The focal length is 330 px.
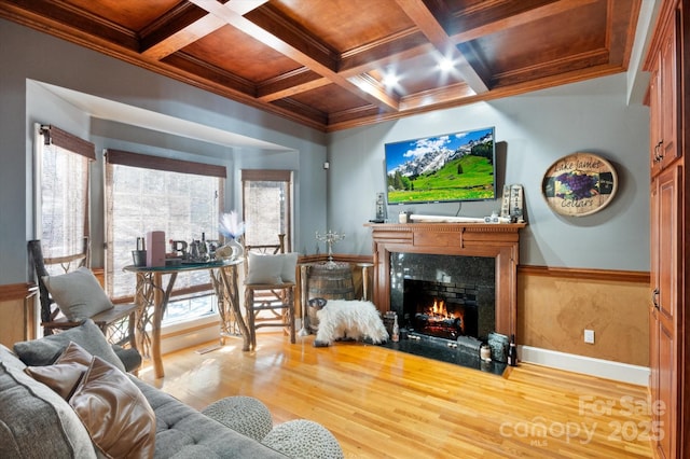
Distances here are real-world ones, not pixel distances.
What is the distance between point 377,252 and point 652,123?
272 centimetres

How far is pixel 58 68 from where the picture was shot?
2369 mm

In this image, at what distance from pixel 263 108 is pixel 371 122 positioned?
4.48 ft

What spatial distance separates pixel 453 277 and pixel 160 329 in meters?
2.94

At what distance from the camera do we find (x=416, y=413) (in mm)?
2344

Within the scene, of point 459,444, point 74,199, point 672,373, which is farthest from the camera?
point 74,199

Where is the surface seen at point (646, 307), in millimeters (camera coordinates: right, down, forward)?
(2532, 657, 2770)

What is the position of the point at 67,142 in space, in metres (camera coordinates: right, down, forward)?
(-2.23, -0.70, 2.65)

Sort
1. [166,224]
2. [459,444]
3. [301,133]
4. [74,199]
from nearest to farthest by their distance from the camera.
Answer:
[459,444]
[74,199]
[166,224]
[301,133]

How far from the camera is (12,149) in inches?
85.4

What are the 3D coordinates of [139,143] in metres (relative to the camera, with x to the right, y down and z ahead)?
(-2.20, -0.92, 3.54)

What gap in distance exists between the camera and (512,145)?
3328 millimetres

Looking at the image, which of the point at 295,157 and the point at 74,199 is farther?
the point at 295,157

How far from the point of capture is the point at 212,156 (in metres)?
4.21

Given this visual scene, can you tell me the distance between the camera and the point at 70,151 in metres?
2.73

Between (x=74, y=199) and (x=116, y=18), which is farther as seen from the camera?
(x=74, y=199)

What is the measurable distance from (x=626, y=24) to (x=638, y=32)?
0.11 m

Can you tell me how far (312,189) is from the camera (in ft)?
14.9

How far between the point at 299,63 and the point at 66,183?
224cm

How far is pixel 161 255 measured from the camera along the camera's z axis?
282 cm

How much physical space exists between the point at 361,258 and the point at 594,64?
3088mm

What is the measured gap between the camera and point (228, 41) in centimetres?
270

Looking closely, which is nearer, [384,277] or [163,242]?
[163,242]
